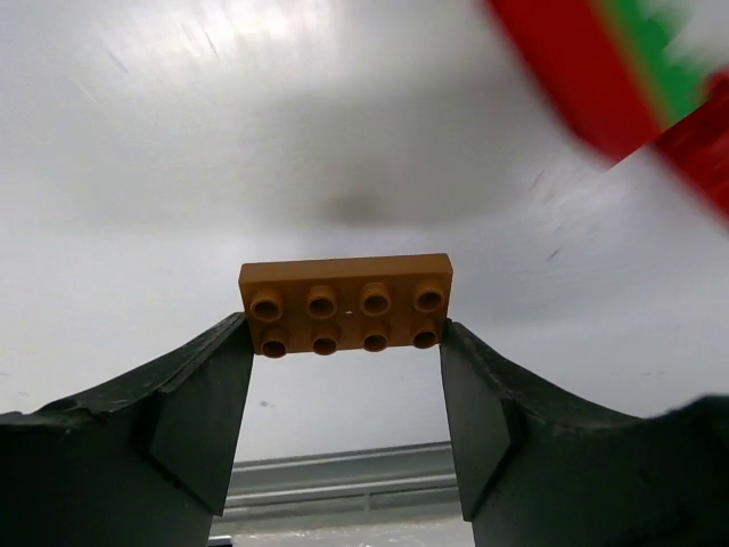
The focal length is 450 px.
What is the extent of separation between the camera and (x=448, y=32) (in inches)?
5.83

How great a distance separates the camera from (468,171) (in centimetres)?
17.2

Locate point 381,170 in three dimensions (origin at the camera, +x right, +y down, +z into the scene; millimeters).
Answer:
(6, -41, 173)

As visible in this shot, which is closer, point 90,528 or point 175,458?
point 90,528

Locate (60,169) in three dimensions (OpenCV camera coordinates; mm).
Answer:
(-122, -44, 178)

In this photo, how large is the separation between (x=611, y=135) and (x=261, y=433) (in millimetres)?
223

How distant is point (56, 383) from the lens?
0.241 m

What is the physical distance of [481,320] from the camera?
0.681 ft

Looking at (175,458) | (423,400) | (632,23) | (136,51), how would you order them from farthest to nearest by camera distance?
1. (423,400)
2. (136,51)
3. (632,23)
4. (175,458)

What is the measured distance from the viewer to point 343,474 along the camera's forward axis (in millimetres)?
274

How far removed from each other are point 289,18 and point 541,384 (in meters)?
0.137

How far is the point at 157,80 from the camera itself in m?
0.159

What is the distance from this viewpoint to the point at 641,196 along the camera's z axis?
174 millimetres

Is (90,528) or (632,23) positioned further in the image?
(632,23)

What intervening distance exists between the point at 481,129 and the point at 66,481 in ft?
0.513

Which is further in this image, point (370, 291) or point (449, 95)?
point (449, 95)

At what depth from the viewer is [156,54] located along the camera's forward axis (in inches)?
6.11

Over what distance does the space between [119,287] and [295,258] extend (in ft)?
0.282

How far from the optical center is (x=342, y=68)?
155mm

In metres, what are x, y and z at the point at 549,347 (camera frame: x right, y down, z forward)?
(0.089, 0.033, 0.214)

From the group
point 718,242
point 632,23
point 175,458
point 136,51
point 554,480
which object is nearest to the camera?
point 554,480

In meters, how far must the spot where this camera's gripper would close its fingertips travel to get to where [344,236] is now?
0.052

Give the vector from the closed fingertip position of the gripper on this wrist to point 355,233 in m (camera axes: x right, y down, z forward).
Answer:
(0.002, -0.035, 0.038)

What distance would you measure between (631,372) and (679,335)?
28mm

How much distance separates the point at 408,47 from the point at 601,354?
0.544 feet

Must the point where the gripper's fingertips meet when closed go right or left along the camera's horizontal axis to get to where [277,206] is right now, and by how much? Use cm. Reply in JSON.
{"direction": "left", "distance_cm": 3.0}

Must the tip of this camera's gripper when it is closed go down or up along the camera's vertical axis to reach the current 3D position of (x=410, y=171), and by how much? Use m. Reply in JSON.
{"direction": "up", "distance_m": 0.058}
